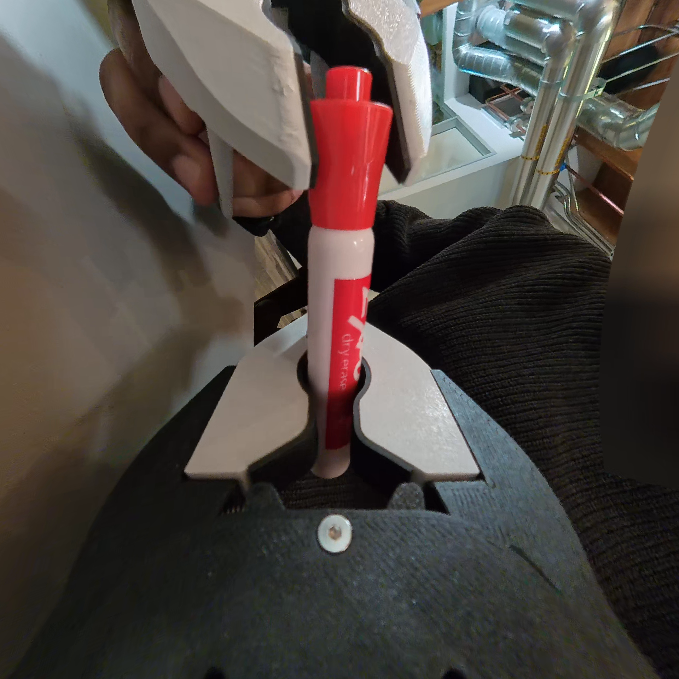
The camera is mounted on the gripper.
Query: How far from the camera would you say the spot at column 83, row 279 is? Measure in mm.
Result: It's about 102 mm away.
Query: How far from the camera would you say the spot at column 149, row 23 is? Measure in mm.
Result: It's about 60 mm away.
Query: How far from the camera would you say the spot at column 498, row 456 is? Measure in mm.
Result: It's about 67 mm away.
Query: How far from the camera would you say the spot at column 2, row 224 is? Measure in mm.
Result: It's about 83 mm away.
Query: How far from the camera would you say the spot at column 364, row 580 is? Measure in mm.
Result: It's about 45 mm away.
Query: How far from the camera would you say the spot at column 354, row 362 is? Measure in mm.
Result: It's about 86 mm away.
